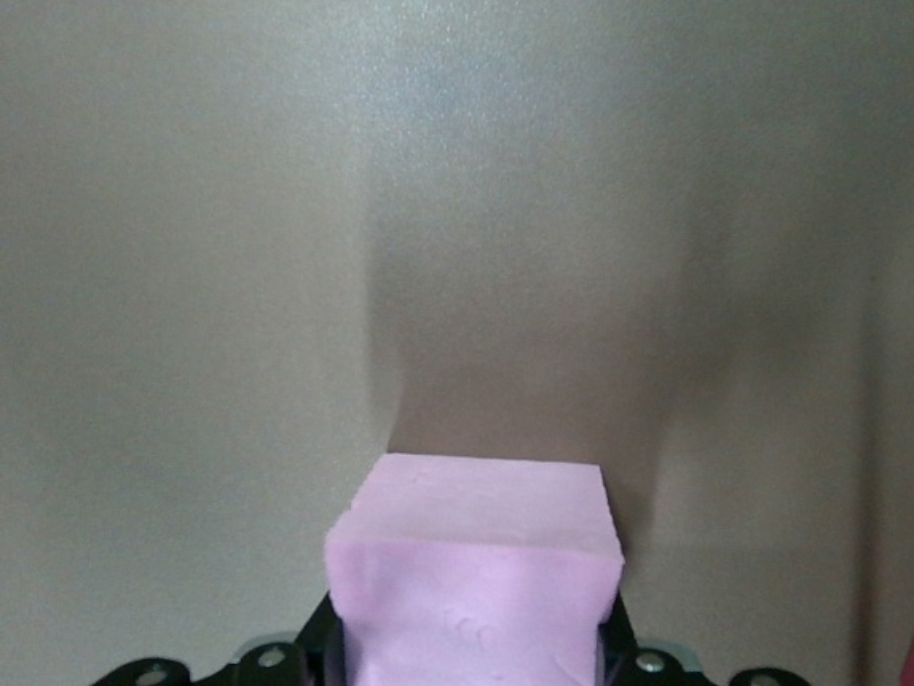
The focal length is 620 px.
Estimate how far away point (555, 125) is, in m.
0.16
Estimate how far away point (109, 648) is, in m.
0.20
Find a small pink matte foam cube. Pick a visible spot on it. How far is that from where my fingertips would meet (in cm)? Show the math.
Where the fingertips would meet: pixel (476, 623), depth ≈ 16.4 cm
Small pink matte foam cube: pixel (472, 570), depth ≈ 12.6 cm
Ahead = object depth − fingertip depth = 12.6 − 16.4 = -3.8 cm
Right of the fingertips ≈ 0.2 cm
Down from the fingertips ≈ -2.5 cm
Total distance = √(ahead² + right² + down²) = √((-3.8)² + 0.2² + (-2.5)²) = 4.6 cm
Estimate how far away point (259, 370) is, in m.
0.18
